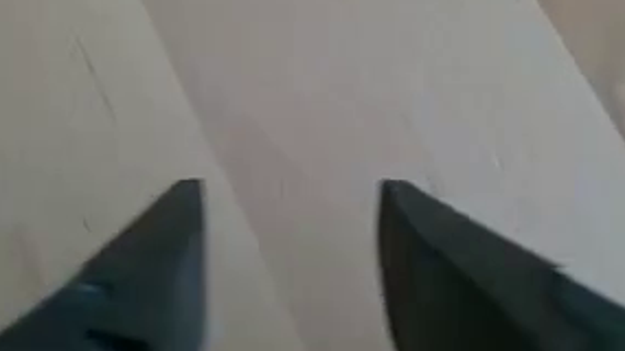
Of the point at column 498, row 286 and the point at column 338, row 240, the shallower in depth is the point at column 498, row 286.
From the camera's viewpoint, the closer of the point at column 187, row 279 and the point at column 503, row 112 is the point at column 187, row 279.
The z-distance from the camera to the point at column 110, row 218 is 16 cm.
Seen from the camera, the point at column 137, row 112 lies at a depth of 17 cm.
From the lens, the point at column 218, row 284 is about 16 cm away.
